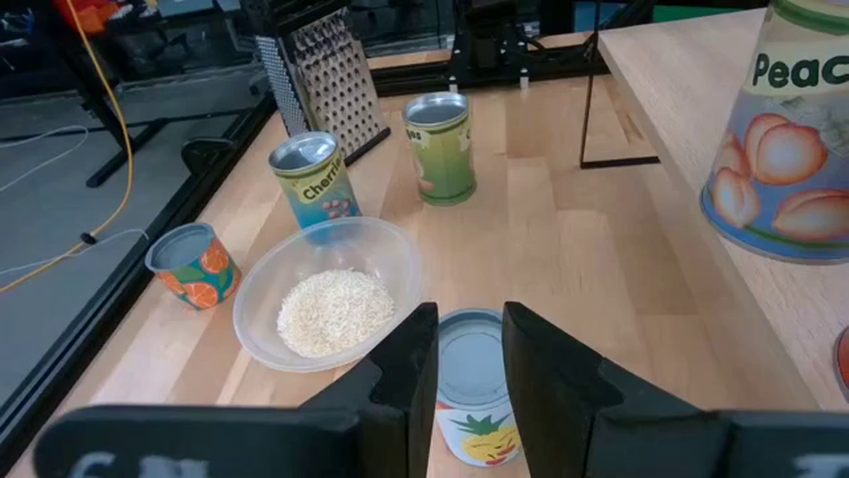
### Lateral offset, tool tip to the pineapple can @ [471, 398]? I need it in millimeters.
Around 12 mm to the right.

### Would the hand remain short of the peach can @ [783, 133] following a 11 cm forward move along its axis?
no

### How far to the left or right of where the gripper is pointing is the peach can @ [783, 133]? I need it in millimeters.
From here, 118 mm to the right.

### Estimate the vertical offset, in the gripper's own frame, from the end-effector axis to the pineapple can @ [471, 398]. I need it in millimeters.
Move 100 mm down.

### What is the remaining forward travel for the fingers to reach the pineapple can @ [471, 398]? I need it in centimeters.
Still 8.9 cm.

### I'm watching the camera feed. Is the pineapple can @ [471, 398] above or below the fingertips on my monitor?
In the image, the pineapple can @ [471, 398] is below the fingertips.

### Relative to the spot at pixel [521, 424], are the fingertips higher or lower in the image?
The fingertips are higher in the image.

